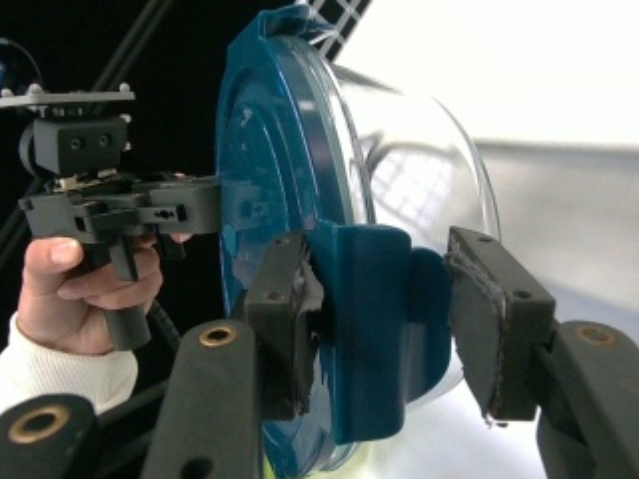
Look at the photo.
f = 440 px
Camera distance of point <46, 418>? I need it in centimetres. around 5.7 cm
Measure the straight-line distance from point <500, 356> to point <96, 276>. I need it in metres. around 0.255 m
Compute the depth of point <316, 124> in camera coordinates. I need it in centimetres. around 10.4 cm
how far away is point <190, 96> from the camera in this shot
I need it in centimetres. around 108.4 cm
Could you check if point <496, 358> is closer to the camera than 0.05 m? no
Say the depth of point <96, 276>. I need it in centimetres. around 26.7 cm
